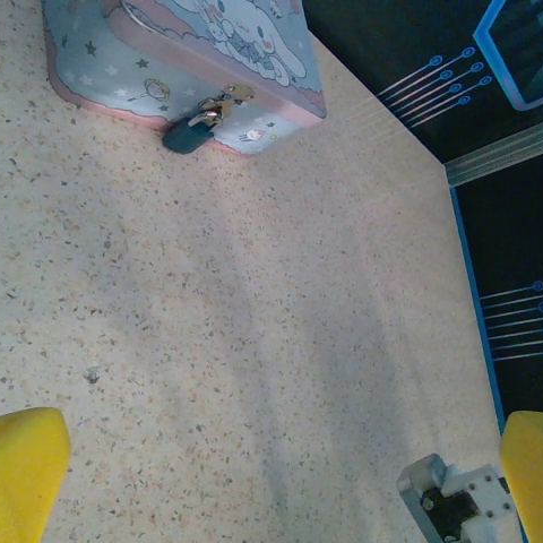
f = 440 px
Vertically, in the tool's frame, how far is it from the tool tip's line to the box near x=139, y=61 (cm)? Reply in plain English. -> The box is 6.6 cm up.
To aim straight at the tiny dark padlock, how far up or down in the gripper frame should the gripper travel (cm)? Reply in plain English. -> Go 2.4 cm up.
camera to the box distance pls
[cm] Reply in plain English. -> Looks like 22.7 cm.
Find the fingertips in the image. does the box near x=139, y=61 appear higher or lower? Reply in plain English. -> In the image, the box near x=139, y=61 appears higher than the fingertips.
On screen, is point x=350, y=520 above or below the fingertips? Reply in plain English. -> Point x=350, y=520 appears below the fingertips in the image.
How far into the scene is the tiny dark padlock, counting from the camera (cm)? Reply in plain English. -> 28.6 cm or so.
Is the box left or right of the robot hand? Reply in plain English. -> From what I can see, left.
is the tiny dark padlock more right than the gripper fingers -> Nope
